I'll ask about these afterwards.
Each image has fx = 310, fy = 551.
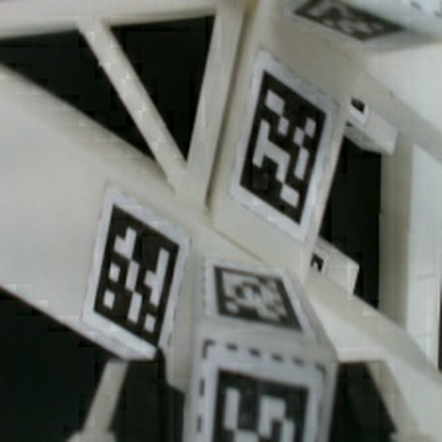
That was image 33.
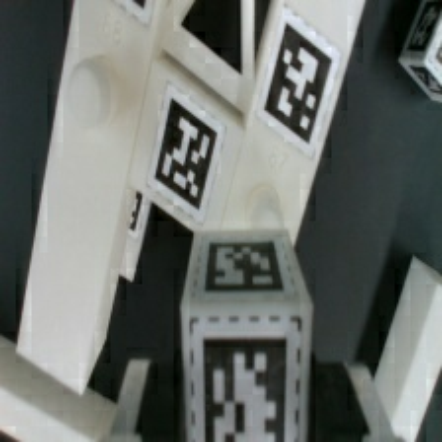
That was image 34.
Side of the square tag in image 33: left.
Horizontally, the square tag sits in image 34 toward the right.
